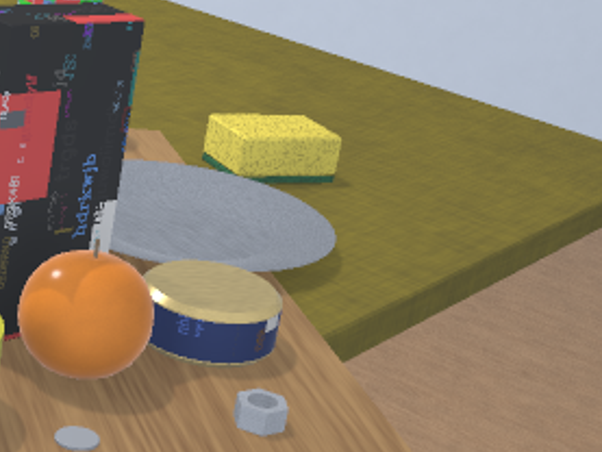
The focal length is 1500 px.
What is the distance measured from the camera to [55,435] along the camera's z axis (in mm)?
749

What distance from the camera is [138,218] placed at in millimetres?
1061

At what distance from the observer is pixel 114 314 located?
30.91 inches

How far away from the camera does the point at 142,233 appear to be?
1.034 meters

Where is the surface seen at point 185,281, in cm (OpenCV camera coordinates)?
(-6.8, 3.3, 88.4)

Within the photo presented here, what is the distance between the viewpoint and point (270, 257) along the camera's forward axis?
1.019 metres

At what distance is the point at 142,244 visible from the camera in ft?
3.329

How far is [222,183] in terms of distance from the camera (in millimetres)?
1143

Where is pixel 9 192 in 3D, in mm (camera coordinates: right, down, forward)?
(-156, -18, 805)

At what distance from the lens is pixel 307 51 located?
5.569ft

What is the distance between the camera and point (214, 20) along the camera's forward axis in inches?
69.20
